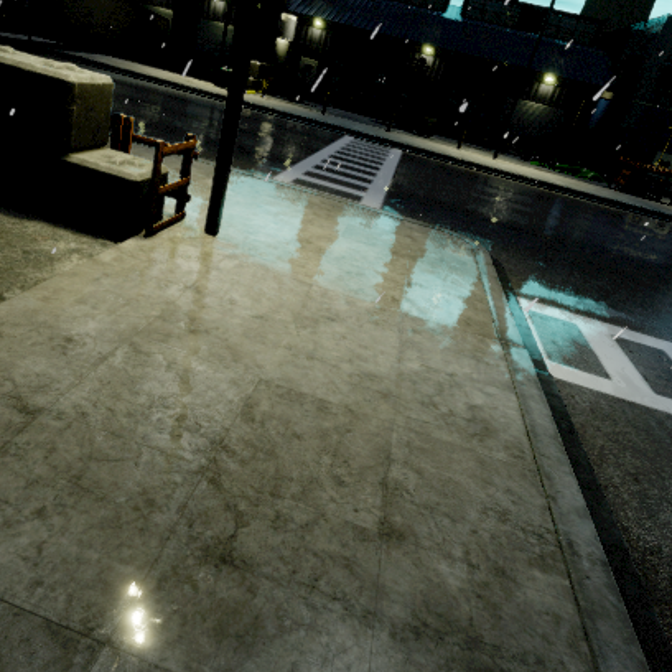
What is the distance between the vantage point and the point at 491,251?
39.7ft

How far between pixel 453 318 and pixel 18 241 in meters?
5.67

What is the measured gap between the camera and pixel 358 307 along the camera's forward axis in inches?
266

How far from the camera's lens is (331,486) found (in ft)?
12.8

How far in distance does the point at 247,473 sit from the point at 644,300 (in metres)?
10.7

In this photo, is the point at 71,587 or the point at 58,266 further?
the point at 58,266

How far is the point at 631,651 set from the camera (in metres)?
3.42

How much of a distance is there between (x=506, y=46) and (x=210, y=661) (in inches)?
1697

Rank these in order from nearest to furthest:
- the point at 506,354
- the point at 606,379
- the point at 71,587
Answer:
the point at 71,587 < the point at 506,354 < the point at 606,379

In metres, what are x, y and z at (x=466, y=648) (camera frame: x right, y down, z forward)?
(0.70, 1.68, 3.14)

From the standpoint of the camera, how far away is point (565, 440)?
5.70 m

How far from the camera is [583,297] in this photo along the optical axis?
1069 cm

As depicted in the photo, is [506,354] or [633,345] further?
[633,345]

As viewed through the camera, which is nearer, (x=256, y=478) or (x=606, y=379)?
(x=256, y=478)

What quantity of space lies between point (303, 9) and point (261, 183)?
32.2 metres

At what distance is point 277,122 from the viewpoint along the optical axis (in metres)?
23.3

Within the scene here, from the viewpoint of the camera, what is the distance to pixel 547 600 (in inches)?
141

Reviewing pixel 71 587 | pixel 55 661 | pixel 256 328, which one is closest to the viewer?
pixel 55 661

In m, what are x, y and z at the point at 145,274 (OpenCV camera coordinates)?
(-2.23, -0.73, 5.96)

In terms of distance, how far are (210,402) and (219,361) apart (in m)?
0.63

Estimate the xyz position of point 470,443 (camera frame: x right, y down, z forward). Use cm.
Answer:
(115, 91, 483)

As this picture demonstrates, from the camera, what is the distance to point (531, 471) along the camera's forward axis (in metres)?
4.72

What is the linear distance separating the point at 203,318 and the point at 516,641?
375cm
